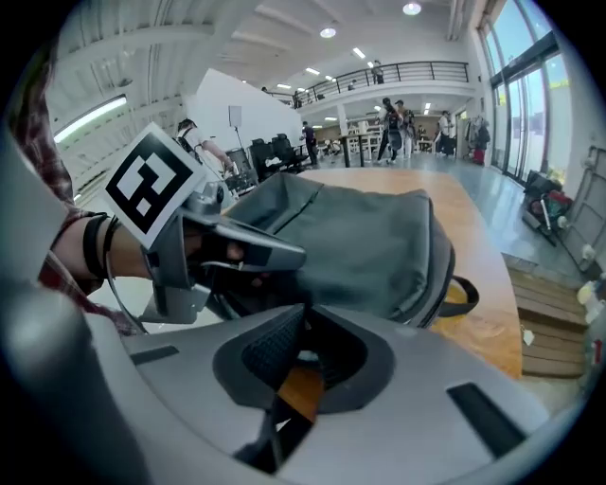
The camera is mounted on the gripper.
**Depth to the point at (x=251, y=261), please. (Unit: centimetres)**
12.9 cm

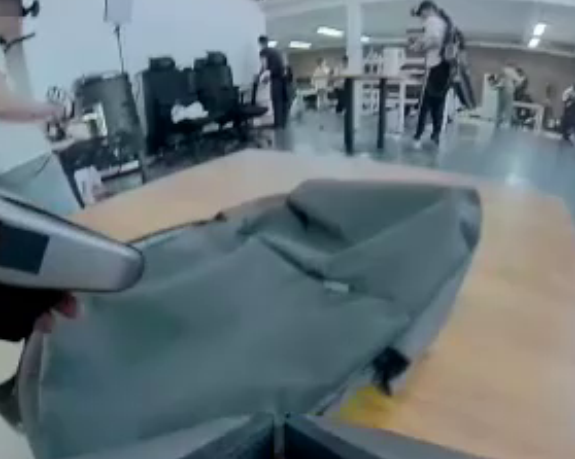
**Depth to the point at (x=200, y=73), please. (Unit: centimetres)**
346.2 cm

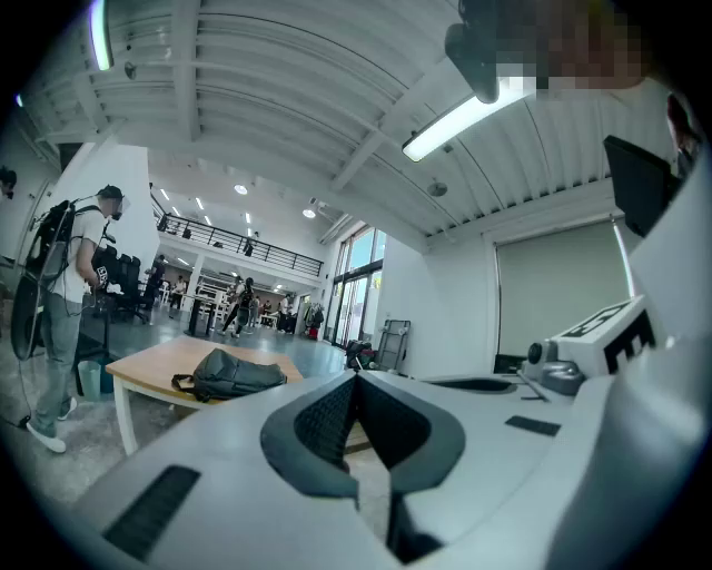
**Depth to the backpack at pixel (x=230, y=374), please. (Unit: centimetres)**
67.7 cm

